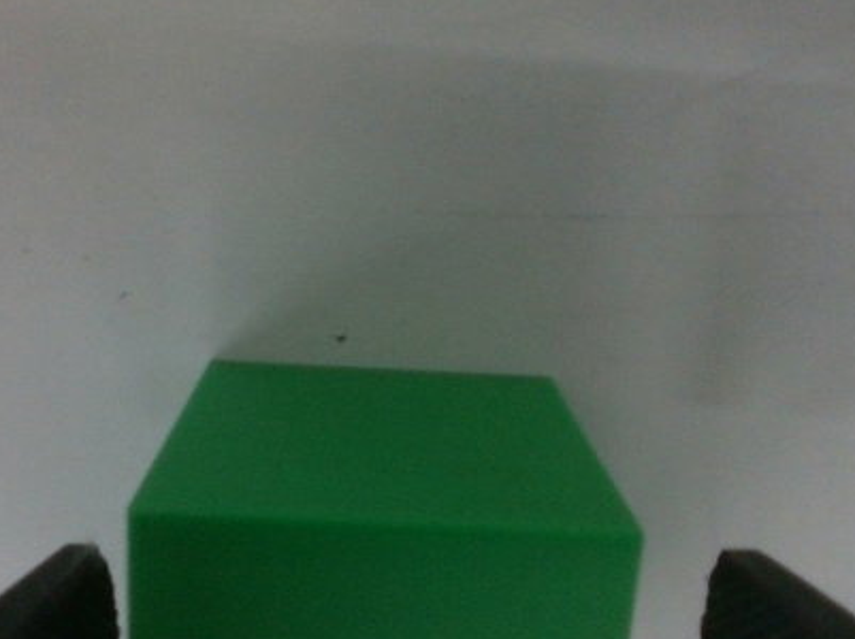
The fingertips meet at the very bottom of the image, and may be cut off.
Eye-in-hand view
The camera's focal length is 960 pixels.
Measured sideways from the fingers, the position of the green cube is 0.3 cm to the left.
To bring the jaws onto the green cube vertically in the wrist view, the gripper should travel 1.6 cm up.
